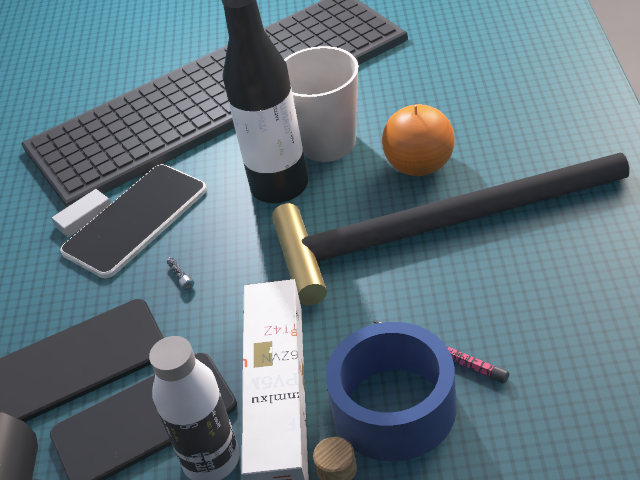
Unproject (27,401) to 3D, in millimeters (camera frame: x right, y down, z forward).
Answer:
(-247, 136, 831)

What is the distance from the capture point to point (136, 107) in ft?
3.59

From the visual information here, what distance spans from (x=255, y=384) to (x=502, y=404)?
0.20 m

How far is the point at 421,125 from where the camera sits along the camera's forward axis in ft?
3.06

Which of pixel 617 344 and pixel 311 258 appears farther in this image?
pixel 311 258

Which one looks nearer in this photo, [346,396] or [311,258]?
[346,396]

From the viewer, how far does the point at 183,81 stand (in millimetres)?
1119

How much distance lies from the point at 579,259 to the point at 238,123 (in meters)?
0.33

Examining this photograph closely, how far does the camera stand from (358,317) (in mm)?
859

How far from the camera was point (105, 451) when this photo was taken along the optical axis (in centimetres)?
78.5

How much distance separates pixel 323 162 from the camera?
101.3cm

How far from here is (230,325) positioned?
872 mm

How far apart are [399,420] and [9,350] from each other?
1.236 feet

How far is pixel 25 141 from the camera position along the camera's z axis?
1.08m

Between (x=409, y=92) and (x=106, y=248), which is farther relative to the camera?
(x=409, y=92)

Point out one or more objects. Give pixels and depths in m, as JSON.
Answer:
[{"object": "keyboard", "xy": [187, 104], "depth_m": 1.086}, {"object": "bottle", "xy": [192, 411], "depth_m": 0.697}]

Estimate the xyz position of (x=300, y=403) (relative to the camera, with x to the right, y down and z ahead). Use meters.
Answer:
(-0.015, 0.127, 0.763)

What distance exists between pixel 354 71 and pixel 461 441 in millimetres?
395
